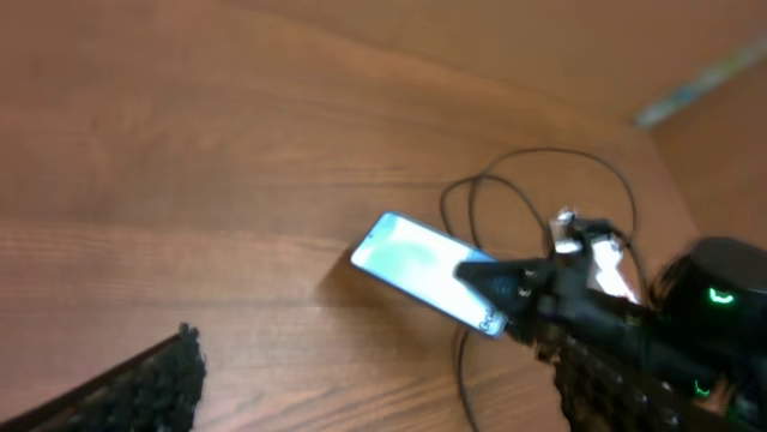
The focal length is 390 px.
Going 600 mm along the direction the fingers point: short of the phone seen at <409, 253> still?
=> no
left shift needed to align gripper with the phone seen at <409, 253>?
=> no
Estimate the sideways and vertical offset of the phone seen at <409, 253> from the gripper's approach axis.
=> right 25 mm, down 133 mm
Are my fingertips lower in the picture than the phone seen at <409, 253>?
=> yes
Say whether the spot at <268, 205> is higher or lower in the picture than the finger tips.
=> higher
